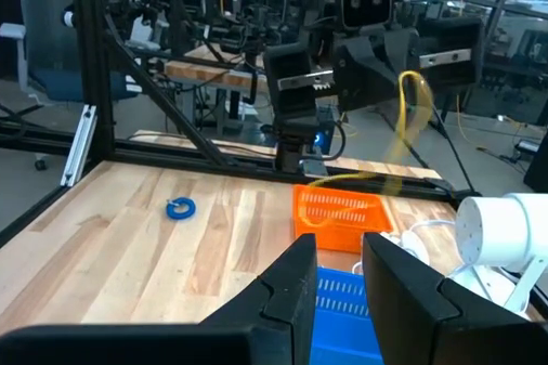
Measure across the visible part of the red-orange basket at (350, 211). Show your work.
Actual size ≈ 15.6 cm
Edge pixels: (292, 214), (391, 227)
Size in pixels = √((391 − 292)² + (227 − 214)²) = 100 px
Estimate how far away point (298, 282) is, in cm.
7.3
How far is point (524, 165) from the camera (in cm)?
380.4
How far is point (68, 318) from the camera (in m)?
0.365
